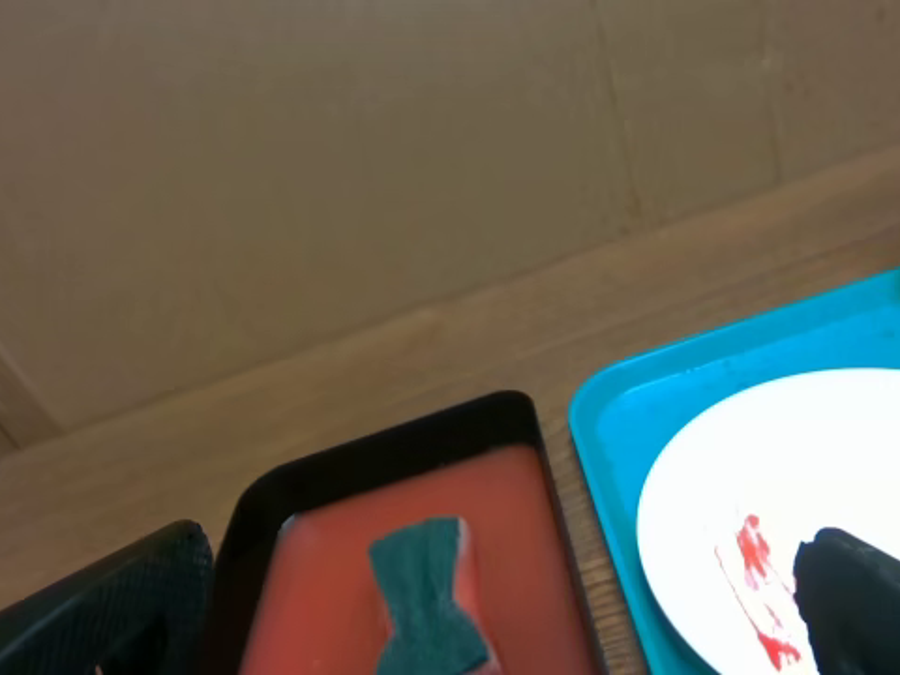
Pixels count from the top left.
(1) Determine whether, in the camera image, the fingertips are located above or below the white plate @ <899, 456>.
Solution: below
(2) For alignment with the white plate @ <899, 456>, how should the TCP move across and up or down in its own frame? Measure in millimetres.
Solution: right: 183mm / down: 100mm
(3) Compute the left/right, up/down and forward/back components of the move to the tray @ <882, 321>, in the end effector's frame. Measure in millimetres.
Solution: right: 231mm / down: 82mm / forward: 269mm
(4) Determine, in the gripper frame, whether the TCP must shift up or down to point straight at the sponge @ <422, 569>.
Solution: down
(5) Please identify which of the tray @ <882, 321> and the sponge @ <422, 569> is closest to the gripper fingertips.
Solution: the sponge
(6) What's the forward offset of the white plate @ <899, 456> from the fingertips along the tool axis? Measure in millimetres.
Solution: 158mm
